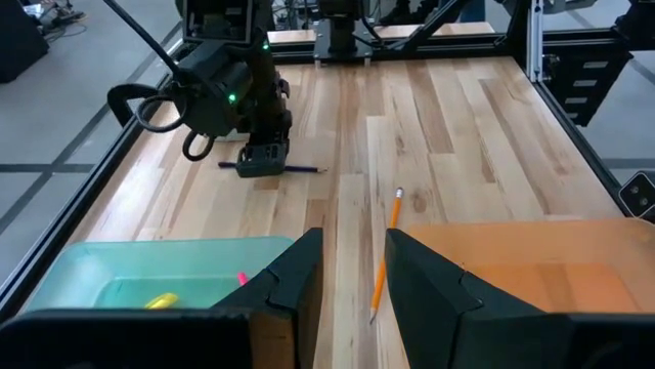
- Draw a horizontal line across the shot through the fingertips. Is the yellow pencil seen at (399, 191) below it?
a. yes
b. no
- b
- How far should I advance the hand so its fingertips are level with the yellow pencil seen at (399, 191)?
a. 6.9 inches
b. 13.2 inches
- b
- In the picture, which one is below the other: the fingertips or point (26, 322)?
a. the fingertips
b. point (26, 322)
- b
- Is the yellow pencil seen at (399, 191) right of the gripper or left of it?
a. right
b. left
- a
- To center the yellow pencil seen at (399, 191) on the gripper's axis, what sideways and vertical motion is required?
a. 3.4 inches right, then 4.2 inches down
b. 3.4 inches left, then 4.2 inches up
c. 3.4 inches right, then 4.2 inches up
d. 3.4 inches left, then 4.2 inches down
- a
